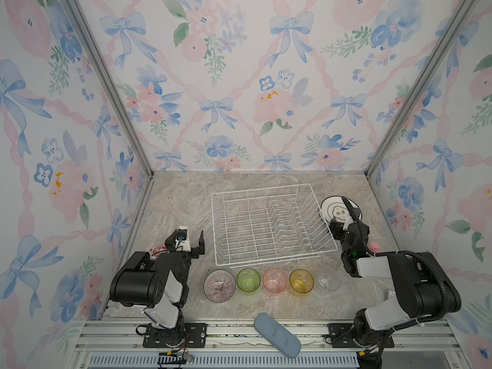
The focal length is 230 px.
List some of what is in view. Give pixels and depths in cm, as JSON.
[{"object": "pink plastic cup", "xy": [275, 280], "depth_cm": 86.3}, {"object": "yellow plastic cup", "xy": [301, 281], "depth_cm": 85.8}, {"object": "green plastic cup", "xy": [248, 279], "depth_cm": 86.3}, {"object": "clear glass cup", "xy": [326, 281], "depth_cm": 86.6}]
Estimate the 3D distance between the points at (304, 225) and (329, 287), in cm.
26.3
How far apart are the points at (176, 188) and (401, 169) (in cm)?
105.7
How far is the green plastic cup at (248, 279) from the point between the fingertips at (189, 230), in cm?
29.3
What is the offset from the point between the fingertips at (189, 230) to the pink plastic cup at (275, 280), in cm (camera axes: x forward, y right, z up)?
-2.5, 32.7, -18.5
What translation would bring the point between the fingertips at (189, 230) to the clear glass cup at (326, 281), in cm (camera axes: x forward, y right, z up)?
-2.2, 52.3, -18.9
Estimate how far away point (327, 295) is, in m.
0.84
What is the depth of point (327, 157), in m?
1.20
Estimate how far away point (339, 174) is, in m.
1.23
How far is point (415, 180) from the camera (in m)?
0.93
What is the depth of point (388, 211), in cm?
111.8
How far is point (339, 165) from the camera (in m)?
1.24
